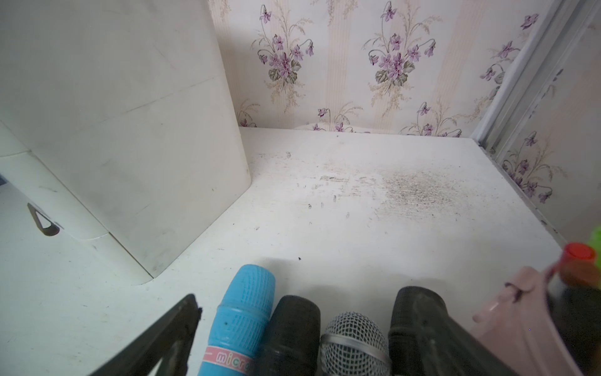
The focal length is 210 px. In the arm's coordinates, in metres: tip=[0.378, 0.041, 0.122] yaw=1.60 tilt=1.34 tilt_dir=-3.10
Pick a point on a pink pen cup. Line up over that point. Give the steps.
Pink pen cup: pixel (526, 312)
Spot straight below the gripper: (307, 360)
Offset right in the image ≈ 0.109 m
Offset up in the image ≈ 0.003 m
Image right, in the arm's axes = (cos(yaw), sin(yaw)) = (cos(1.60), sin(1.60)) = (-0.029, 1.000)
Image up, in the arm's axes = (-sin(yaw), cos(yaw)) = (-1.000, -0.029)
Move = offset right × image right + offset up × image up = 0.109 × (-0.029, 1.000) + 0.003 × (-1.000, -0.029) = (-0.006, 0.109) m
Target = tip + move = (0.378, 0.041) + (-0.006, 0.109) = (0.372, 0.150) m
Distance to move = √((-0.006)² + 0.109²) = 0.109 m
Already lined up (within 0.02 m)? 0.109 ≥ 0.02, so no
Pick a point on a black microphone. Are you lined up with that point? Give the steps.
Black microphone: pixel (293, 325)
Spot straight below the gripper: (307, 360)
Offset right in the image ≈ -0.010 m
Offset up in the image ≈ 0.020 m
Image right, in the arm's axes = (cos(yaw), sin(yaw)) = (cos(1.60), sin(1.60)) = (-0.029, 1.000)
Image up, in the arm's axes = (-sin(yaw), cos(yaw)) = (-1.000, -0.029)
Move = offset right × image right + offset up × image up = -0.010 × (-0.029, 1.000) + 0.020 × (-1.000, -0.029) = (-0.020, -0.011) m
Target = tip + move = (0.378, 0.041) + (-0.020, -0.011) = (0.358, 0.030) m
Distance to move = √((-0.020)² + (-0.011)²) = 0.023 m
Lined up (within 0.02 m)? 0.023 ≥ 0.02, so no
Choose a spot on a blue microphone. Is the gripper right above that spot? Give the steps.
Blue microphone: pixel (242, 312)
Spot straight below the gripper: (307, 360)
Offset right in the image ≈ -0.051 m
Offset up in the image ≈ 0.028 m
Image right, in the arm's axes = (cos(yaw), sin(yaw)) = (cos(1.60), sin(1.60)) = (-0.029, 1.000)
Image up, in the arm's axes = (-sin(yaw), cos(yaw)) = (-1.000, -0.029)
Move = offset right × image right + offset up × image up = -0.051 × (-0.029, 1.000) + 0.028 × (-1.000, -0.029) = (-0.027, -0.052) m
Target = tip + move = (0.378, 0.041) + (-0.027, -0.052) = (0.351, -0.011) m
Distance to move = √((-0.027)² + (-0.052)²) = 0.059 m
Lined up (within 0.02 m)? 0.059 ≥ 0.02, so no
